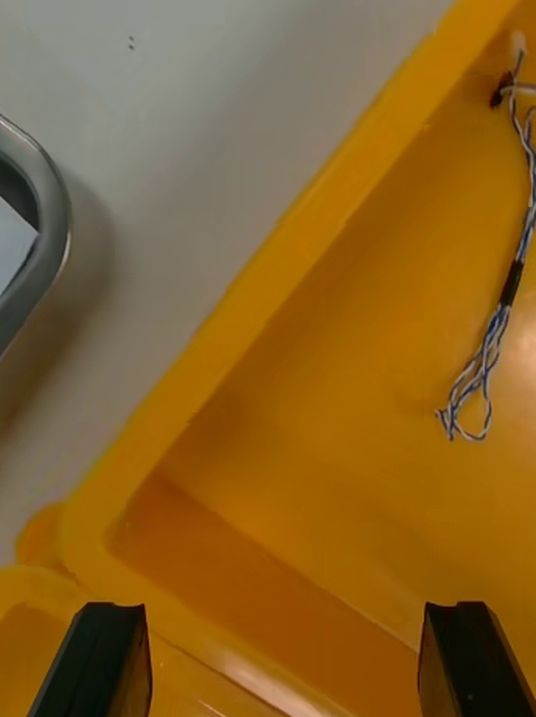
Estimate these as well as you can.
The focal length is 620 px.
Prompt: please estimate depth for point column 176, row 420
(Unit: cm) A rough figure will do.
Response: 20 centimetres

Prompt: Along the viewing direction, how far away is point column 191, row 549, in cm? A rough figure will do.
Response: 24 centimetres

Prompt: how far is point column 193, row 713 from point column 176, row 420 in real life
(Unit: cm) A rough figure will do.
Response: 18 centimetres

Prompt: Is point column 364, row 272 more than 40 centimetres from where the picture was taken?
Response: no

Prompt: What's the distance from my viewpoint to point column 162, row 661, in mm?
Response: 222 millimetres

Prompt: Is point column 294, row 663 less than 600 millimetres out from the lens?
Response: yes

